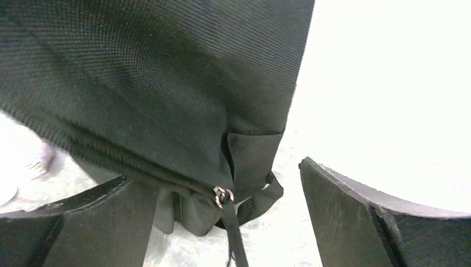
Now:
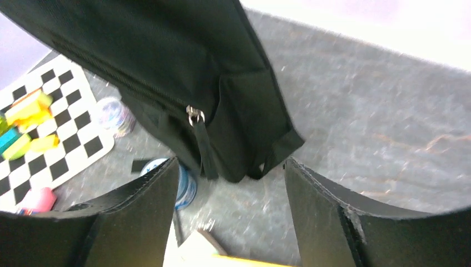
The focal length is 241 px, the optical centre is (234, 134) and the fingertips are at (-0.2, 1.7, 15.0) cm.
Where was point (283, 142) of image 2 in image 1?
[265, 193]
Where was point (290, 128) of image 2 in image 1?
[270, 179]
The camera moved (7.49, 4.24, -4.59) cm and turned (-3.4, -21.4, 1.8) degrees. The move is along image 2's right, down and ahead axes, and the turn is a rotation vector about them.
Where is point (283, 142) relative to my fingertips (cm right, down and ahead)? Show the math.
Match in image 1: (265, 193)
Lens distortion: small
Corrected for the turn = (265, 193) rotated by (3.4, 21.4, -1.8) degrees = (367, 182)
Disparity in x = 367 − 283 = 84 px
Pixels from centre = 367 − 234 = 133 px
Depth = (focal length × move right − pixels from centre × move ahead) ÷ disparity = (241 × 7.49 − 133 × (-4.59)) ÷ 84 = (1805.09 − (-610.47)) ÷ 84 = 2415.56 ÷ 84 = 28.8 cm
Right of the camera = (x − centre x) × depth ÷ focal length = (283 − 234) × 28.8 ÷ 241 = 5.9 cm
Down from the camera = (y − centre y) × depth ÷ focal length = (142 − 134) × 28.8 ÷ 241 = 1.0 cm
Offset = (right, down, depth) − fingertips = (5.9, 1.0, 28.8) − (-0.2, 1.7, 15.0) = (6.1, -0.7, 13.8) cm
Would closing now pinch that exact spot? no
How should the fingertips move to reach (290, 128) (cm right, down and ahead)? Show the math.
Match in image 1: (270, 179)
Lens distortion: small
Corrected for the turn = (270, 179) rotated by (3.4, 21.4, -1.8) degrees = (373, 167)
Disparity in x = 373 − 290 = 83 px
Pixels from centre = 373 − 234 = 139 px
Depth = (focal length × move right − pixels from centre × move ahead) ÷ disparity = (241 × 7.49 − 139 × (-4.59)) ÷ 83 = (1805.09 − (-638.01)) ÷ 83 = 2443.1 ÷ 83 = 29.4 cm
Right of the camera = (x − centre x) × depth ÷ focal length = (290 − 234) × 29.4 ÷ 241 = 6.8 cm
Down from the camera = (y − centre y) × depth ÷ focal length = (128 − 134) × 29.4 ÷ 241 = -0.7 cm
Offset = (right, down, depth) − fingertips = (6.8, -0.7, 29.4) − (-0.2, 1.7, 15.0) = (7.0, -2.4, 14.4) cm
Would closing now pinch that exact spot? no
